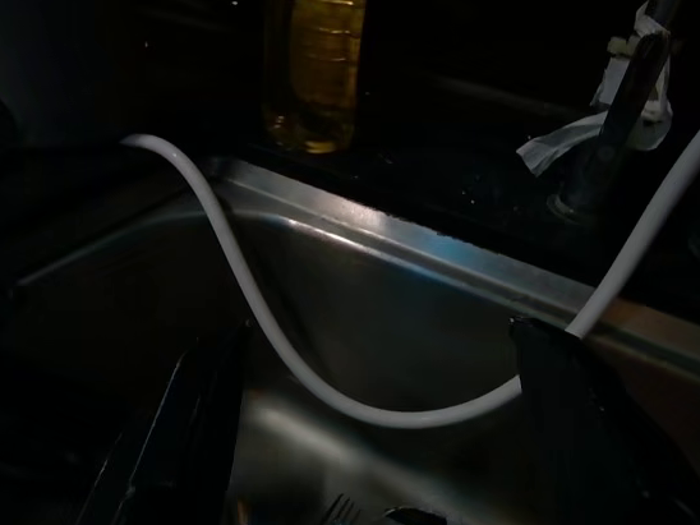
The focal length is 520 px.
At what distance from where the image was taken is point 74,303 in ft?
1.007

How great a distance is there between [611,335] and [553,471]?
0.786 ft

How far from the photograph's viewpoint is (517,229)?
1.077 feet

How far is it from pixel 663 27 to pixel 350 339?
10.33 inches

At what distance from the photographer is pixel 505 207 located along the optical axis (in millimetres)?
344

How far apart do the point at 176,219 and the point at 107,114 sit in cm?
7.9

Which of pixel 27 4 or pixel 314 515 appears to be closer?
pixel 27 4

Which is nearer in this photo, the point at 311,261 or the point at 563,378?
the point at 563,378

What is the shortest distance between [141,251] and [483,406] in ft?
0.791

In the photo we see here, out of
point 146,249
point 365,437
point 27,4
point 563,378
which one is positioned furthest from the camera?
point 365,437

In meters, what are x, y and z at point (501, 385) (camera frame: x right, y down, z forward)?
(0.099, 0.079, 0.341)

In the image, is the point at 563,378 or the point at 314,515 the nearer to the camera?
the point at 563,378

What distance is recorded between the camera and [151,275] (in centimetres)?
34.7

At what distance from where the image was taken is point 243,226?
365mm

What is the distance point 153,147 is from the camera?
345 millimetres

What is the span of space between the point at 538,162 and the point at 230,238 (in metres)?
0.193

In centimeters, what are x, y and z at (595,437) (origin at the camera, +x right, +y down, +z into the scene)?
(3.6, 2.6, 7.8)

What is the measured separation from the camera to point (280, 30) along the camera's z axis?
1.213 ft

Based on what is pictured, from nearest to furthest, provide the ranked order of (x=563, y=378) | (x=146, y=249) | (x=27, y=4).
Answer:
(x=563, y=378) < (x=27, y=4) < (x=146, y=249)

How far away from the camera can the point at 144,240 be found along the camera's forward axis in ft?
1.104

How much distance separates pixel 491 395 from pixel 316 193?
177 mm

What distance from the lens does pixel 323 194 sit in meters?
0.362

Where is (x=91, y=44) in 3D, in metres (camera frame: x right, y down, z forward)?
(-0.155, -0.131, 0.304)
